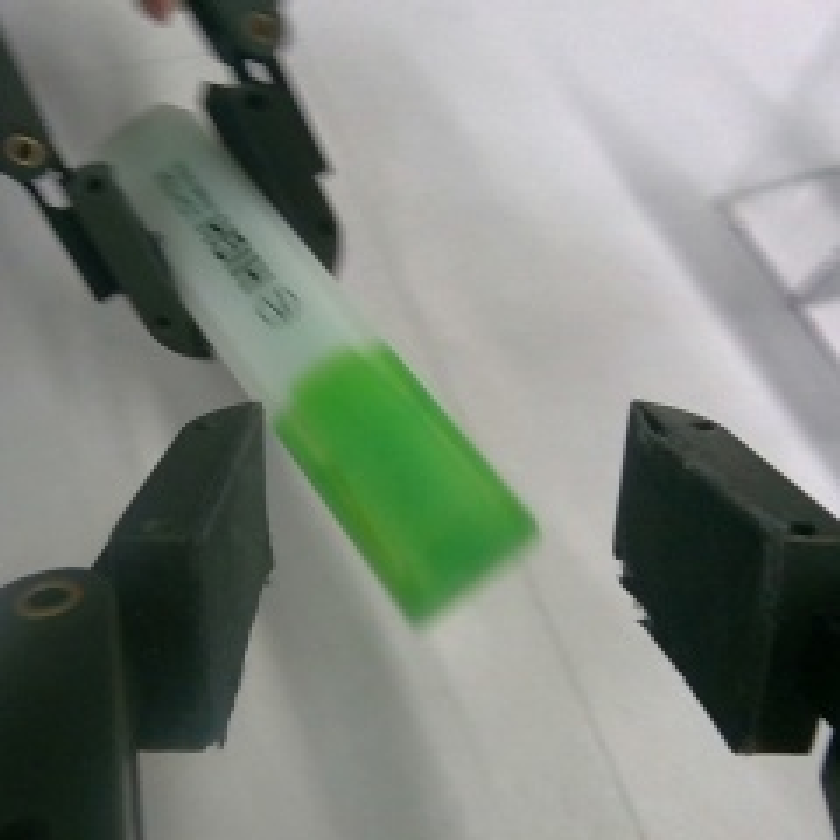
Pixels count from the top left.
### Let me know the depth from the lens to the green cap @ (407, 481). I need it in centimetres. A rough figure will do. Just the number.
12

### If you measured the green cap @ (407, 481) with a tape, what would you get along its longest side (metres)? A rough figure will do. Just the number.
0.04

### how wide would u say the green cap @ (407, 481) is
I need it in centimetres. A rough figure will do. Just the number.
2

